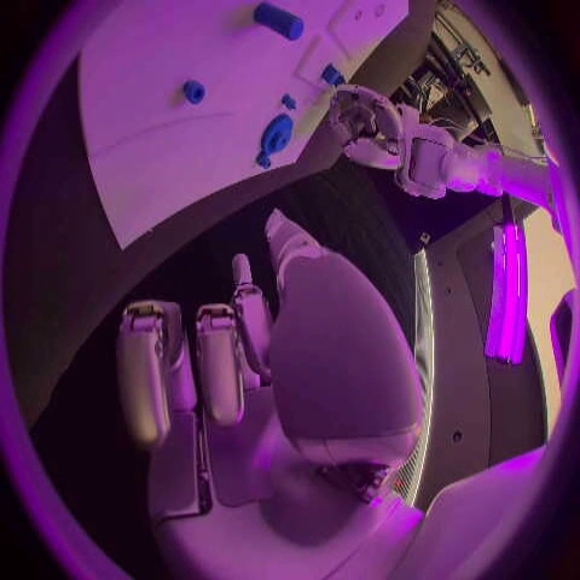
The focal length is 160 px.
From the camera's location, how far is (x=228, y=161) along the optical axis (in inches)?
7.67

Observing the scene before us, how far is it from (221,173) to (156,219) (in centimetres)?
10.4

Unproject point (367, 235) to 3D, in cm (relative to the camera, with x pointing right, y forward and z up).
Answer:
(79.5, 142.1, 42.2)

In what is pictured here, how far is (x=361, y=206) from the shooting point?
1547mm

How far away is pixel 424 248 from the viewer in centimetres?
198.6

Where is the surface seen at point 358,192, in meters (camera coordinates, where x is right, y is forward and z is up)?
(0.820, 1.606, 0.874)

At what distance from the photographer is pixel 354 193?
1553mm

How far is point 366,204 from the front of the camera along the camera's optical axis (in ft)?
5.308

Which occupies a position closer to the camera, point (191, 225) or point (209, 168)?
point (209, 168)

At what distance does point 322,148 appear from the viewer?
0.427 metres

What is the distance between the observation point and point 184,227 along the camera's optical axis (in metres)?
0.232

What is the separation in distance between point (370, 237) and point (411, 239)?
4.341 ft

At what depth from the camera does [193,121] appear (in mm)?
108

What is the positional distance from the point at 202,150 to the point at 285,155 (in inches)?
8.41

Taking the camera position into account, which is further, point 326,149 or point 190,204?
point 326,149

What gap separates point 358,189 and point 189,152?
196.0 cm

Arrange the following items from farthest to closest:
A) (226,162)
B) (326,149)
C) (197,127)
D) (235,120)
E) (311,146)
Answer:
(326,149) > (311,146) > (226,162) > (235,120) > (197,127)

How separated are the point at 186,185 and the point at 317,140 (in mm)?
358

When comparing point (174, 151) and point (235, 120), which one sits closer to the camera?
point (174, 151)

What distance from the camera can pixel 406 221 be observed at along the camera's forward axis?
6.447 feet

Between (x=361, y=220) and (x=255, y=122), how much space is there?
1.551 metres

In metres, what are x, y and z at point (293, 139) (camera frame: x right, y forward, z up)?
(0.015, 0.271, 0.238)

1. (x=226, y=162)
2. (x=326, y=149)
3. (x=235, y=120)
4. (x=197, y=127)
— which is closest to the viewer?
(x=197, y=127)
